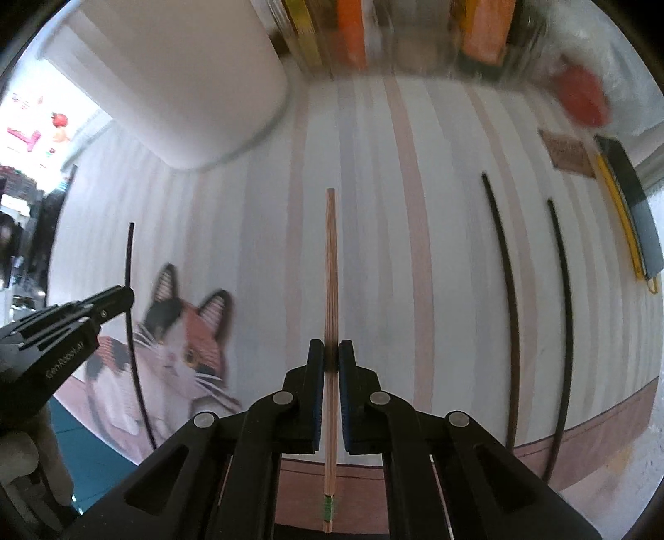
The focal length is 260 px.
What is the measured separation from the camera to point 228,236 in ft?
0.51

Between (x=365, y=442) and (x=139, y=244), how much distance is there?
0.22 m

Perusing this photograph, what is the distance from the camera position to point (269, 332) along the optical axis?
0.470 feet

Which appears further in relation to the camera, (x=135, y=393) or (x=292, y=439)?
(x=135, y=393)

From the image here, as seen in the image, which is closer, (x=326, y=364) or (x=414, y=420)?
(x=414, y=420)

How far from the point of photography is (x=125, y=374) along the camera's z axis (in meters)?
0.16

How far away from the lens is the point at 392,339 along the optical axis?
5.31 inches

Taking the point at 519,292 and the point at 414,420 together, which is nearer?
the point at 414,420

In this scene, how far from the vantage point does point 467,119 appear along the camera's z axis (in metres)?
0.14

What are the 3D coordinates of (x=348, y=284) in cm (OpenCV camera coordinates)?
(1.0, 0.2, 14.3)

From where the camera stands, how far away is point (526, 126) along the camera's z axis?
0.13 m

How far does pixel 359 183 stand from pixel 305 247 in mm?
51

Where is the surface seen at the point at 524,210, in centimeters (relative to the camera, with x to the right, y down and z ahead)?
(12.5, -4.6, 12.6)

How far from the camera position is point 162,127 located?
116 millimetres

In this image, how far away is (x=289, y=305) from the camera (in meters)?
0.14

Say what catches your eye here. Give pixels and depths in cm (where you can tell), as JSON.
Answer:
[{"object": "embroidered calico cat", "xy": [183, 349], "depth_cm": 15.3}, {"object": "wooden chopstick", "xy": [331, 269]}]

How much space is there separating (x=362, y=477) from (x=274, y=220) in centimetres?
16.8

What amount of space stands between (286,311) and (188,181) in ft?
0.44
